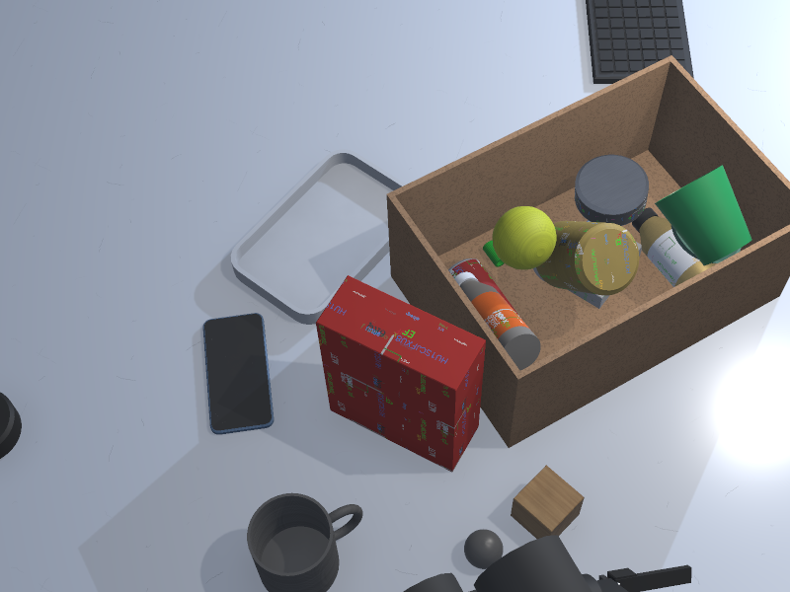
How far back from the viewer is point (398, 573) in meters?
1.264

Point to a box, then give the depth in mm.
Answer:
(401, 372), 1176 mm

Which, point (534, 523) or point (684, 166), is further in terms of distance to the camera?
point (684, 166)

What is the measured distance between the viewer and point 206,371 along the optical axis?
1382 millimetres

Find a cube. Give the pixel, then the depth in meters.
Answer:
(546, 504), 1.244 meters

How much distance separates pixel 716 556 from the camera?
1.265m

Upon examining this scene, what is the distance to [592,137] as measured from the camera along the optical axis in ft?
4.694

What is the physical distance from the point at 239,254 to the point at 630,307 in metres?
0.470

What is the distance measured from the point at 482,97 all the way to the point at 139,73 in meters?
0.461

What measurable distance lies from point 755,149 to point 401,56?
518mm

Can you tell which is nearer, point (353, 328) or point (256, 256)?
point (353, 328)

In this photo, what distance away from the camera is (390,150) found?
5.071ft

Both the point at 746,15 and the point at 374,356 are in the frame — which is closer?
the point at 374,356

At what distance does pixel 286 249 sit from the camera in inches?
57.86

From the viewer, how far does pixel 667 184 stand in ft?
4.937

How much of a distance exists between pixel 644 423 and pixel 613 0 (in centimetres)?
62.4

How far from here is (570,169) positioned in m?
1.463

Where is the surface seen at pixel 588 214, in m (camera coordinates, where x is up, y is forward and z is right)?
(0.095, 1.410, 0.226)

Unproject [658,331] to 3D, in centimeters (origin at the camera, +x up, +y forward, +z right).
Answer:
(-3.8, 129.2, 28.2)
